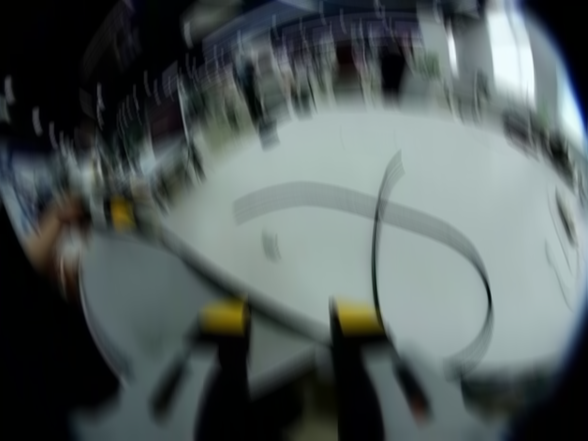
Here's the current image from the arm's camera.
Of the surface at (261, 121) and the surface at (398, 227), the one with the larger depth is the surface at (261, 121).
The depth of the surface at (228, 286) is 13.8 inches.
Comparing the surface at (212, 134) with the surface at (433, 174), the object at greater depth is the surface at (212, 134).
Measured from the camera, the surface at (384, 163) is 19.0 inches away.
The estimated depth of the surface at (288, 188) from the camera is 19.8 inches.
